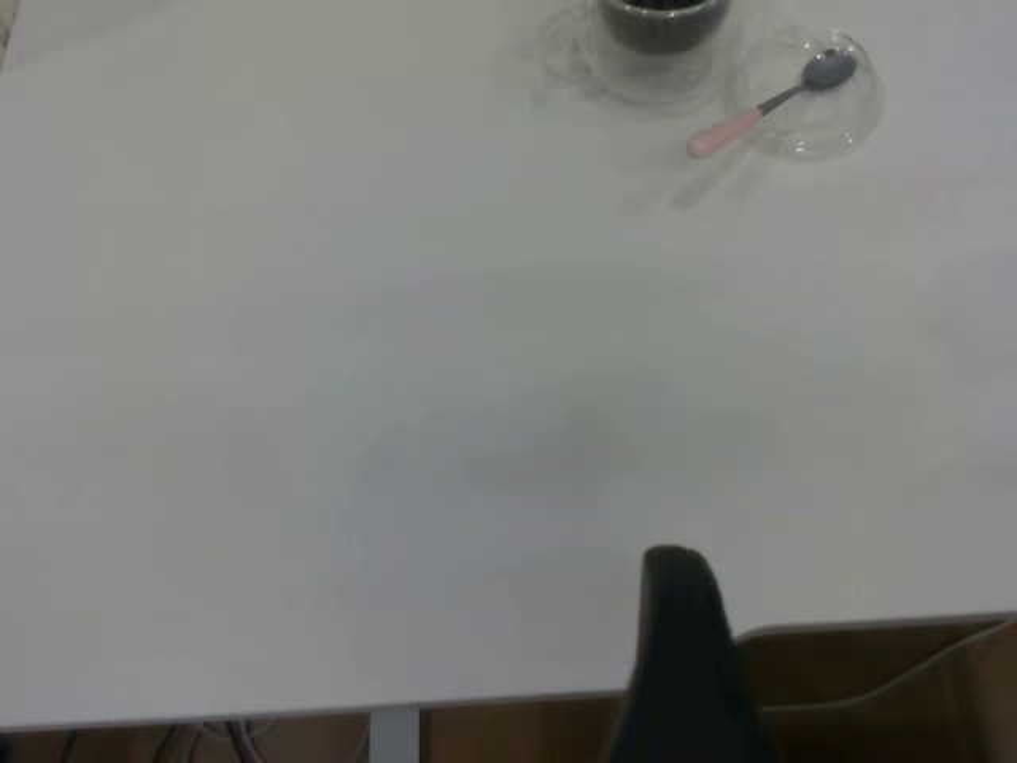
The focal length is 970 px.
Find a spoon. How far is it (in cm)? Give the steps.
Position in the image: (831, 67)
Opposite edges: (686, 146), (852, 57)
Size in the image = sqrt((852 - 686)**2 + (146 - 57)**2) = 188 px
True size ~ 11.3 cm
Distance = focal length * true size / size in the image = 970 * 11.3 / 188 = 58.3 cm
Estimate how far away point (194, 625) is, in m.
0.48
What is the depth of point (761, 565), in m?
0.47
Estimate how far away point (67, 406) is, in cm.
53.3
